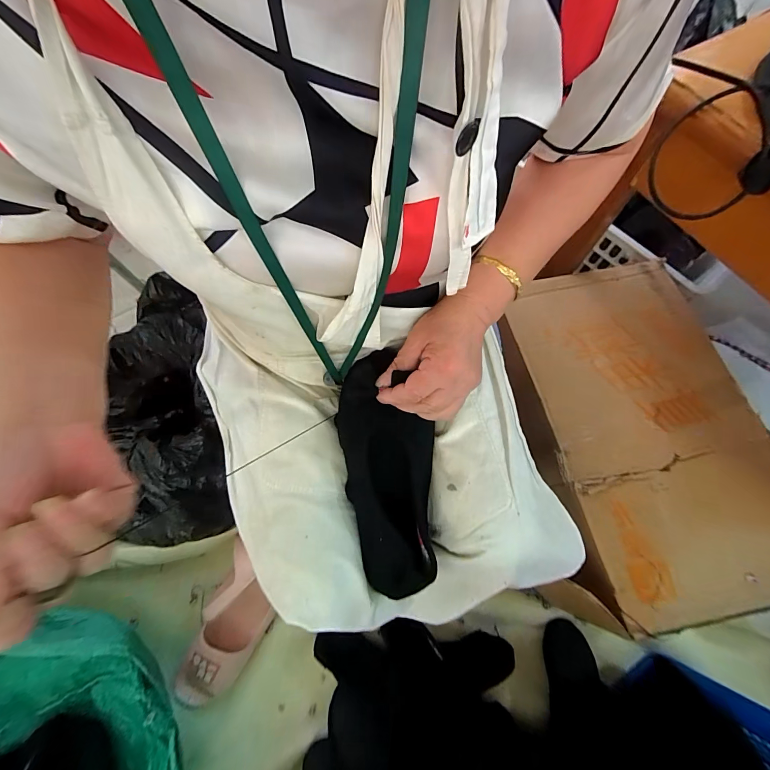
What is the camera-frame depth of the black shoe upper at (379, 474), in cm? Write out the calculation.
Opposite edges: (374, 351), (410, 596)
Physical span across the view ≈ 25.9 cm
Apparent span = √((410 − 374)² + (596 − 351)²) = 248 px
Focal length ≈ 350 px
Depth = focal length × physical span ÷ apparent span = 350 × 25.9 ÷ 248 = 36.6 cm
